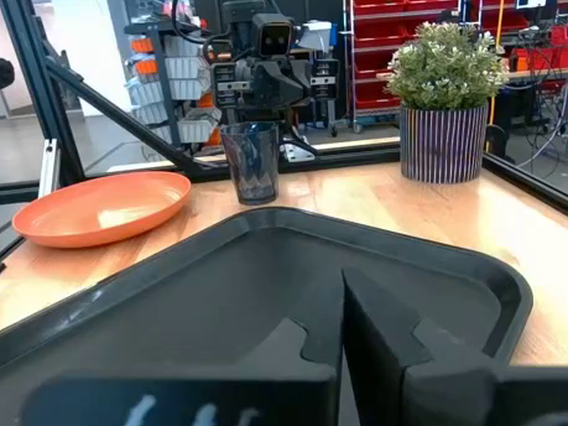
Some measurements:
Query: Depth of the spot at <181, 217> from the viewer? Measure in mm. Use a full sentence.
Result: The spot at <181, 217> is at a depth of 595 mm.
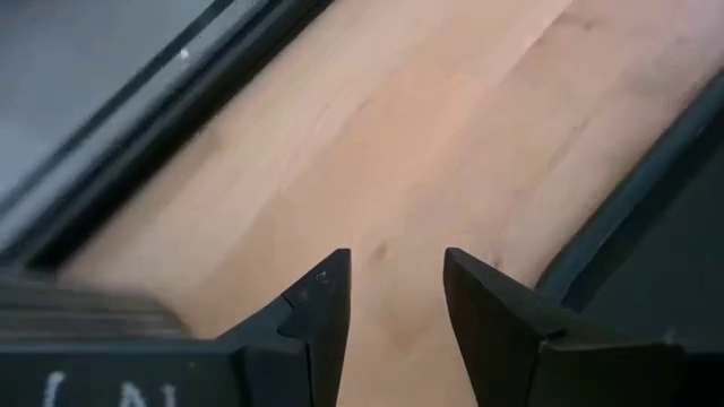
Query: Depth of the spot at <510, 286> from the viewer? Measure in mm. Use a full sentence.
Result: The spot at <510, 286> is at a depth of 77 mm.
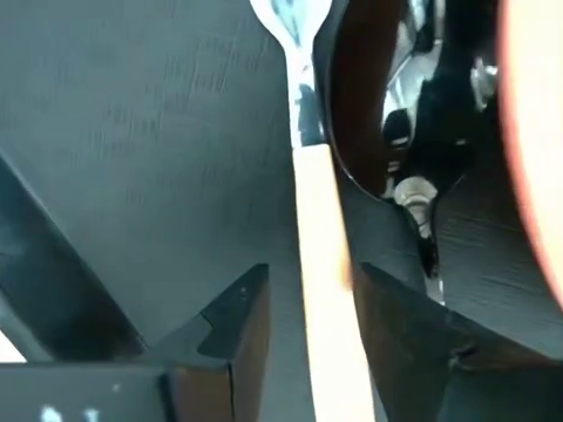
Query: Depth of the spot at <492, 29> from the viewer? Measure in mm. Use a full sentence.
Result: The spot at <492, 29> is at a depth of 97 mm.
